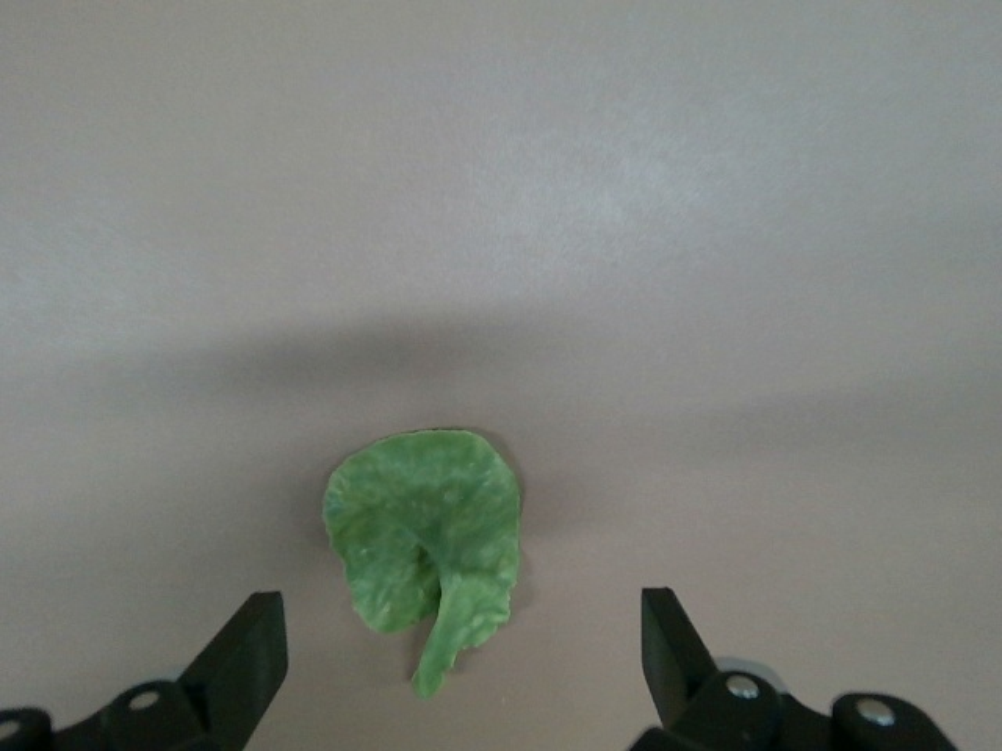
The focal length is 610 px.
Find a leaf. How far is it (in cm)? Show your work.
Position in the image: (423, 504)
Edges: (366, 448), (497, 626)
Size in pixels = √((497 − 366)² + (626 − 448)²) = 221 px
Physical size ≈ 11.5 cm
Depth = focal length × physical size / size in pixels = 610 × 11.5 / 221 = 31.7 cm
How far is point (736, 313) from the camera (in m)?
0.300
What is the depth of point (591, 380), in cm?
30.9
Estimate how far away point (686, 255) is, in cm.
29.5
